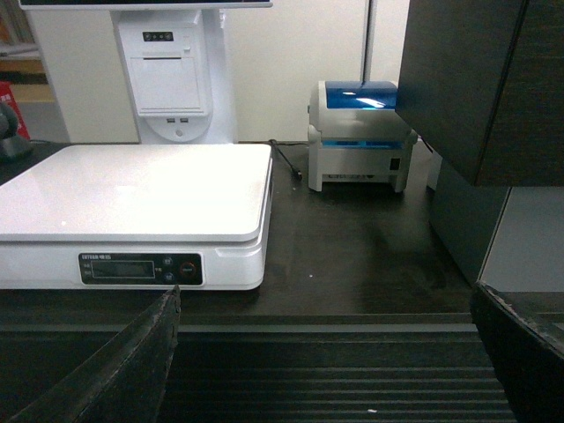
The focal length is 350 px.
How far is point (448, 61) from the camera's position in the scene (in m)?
0.334

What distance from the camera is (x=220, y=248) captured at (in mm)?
374

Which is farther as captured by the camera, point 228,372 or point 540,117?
point 228,372

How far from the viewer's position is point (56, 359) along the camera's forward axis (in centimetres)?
39.0

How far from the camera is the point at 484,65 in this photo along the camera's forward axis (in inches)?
10.67

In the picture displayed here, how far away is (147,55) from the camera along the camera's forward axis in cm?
57.5

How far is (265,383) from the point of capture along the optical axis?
423mm

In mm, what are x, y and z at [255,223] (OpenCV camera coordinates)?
(-36, 6, 386)

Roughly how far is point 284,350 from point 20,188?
1.307ft

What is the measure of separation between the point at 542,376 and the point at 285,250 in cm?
42.3

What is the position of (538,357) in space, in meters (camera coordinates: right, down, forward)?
(0.053, 0.029, 0.075)

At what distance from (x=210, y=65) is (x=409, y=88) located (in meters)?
0.339

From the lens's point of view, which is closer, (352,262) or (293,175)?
(352,262)

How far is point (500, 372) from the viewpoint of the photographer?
0.087 metres

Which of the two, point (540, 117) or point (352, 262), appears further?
point (352, 262)

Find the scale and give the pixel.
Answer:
(133, 194)

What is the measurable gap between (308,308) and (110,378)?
13.55 inches

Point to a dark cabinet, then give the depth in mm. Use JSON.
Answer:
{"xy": [477, 79], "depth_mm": 282}

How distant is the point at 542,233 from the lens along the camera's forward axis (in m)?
0.357
